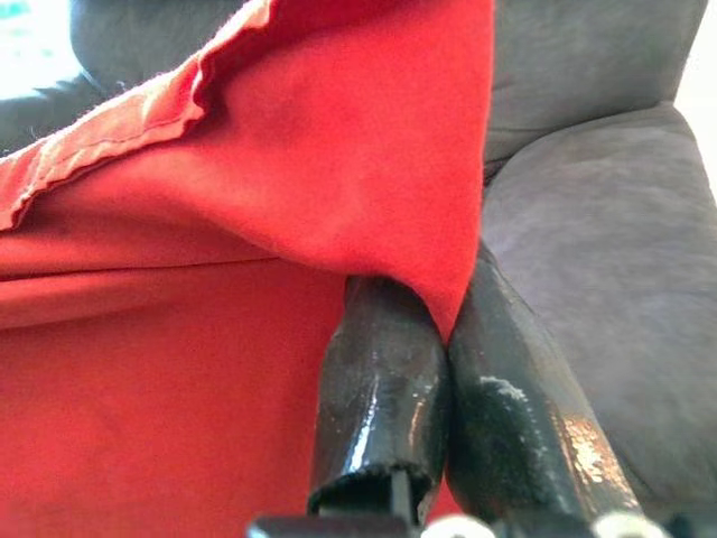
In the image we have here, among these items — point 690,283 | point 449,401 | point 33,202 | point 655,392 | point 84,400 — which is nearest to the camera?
point 449,401

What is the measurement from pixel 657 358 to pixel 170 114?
37.6 centimetres

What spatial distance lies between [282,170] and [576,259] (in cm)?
43.7

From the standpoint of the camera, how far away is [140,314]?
0.363 ft

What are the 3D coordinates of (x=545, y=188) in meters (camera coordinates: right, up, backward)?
(0.243, 0.096, -0.584)

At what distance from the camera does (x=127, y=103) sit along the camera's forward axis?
83 millimetres

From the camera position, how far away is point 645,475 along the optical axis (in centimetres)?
30.0

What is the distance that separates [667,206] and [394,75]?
21.35 inches

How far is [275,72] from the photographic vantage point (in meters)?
0.065

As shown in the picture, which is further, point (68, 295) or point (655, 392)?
point (655, 392)

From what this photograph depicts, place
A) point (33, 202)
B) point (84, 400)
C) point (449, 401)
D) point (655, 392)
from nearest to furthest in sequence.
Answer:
point (449, 401) < point (33, 202) < point (84, 400) < point (655, 392)

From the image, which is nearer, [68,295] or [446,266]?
[446,266]

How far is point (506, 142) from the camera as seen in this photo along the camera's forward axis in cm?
77.3

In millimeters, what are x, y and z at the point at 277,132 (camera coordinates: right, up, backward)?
(-12, 20, -69)

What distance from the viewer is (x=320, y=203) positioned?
67mm

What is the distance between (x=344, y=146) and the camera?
65 millimetres

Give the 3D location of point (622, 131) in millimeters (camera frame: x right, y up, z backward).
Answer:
(388, 192, -658)

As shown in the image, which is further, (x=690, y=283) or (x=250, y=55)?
(x=690, y=283)

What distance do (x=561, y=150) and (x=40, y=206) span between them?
0.701m

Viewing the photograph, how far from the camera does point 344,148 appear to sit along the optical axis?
6.5 cm

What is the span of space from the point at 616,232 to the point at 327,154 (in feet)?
1.572

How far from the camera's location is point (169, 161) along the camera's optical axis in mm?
76

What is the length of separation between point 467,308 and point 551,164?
2.139 feet
